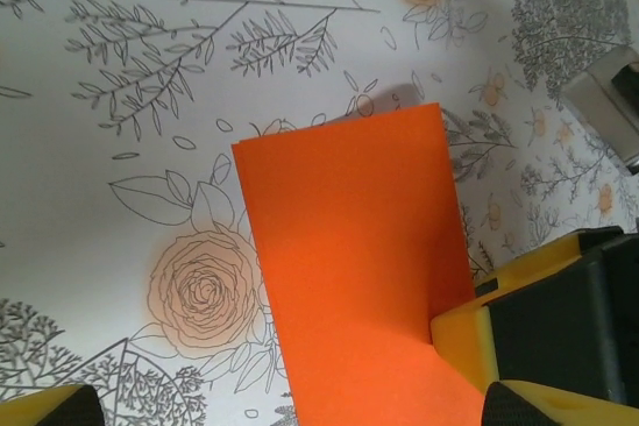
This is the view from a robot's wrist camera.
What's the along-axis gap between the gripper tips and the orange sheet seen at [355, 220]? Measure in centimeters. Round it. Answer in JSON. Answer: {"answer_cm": 9}
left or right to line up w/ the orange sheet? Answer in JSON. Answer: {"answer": "right"}
